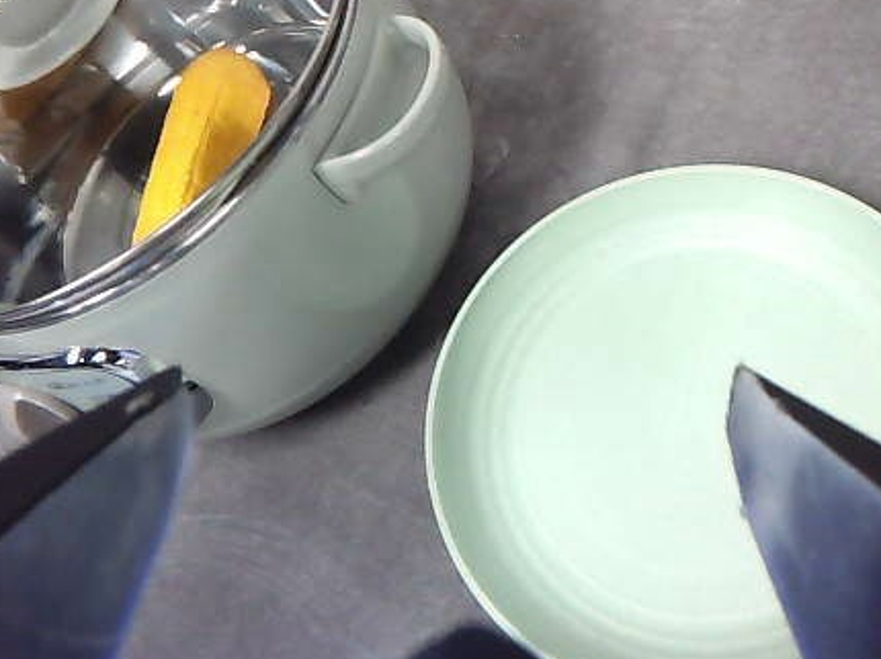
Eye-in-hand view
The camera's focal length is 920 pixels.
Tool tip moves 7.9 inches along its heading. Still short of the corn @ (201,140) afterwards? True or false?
True.
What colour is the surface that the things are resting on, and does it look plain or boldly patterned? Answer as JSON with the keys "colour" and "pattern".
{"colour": "grey", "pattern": "plain"}
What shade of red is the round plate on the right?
The plate isn't red; it's light green.
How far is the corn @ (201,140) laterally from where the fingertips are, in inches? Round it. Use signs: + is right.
-5
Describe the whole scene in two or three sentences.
A pale pot with a shiny metal interior stands at the upper left, with a long yellow object inside it. An empty, light green round plate sits to the right. The two dark tips of a gripper reach in from the lower left and lower right.
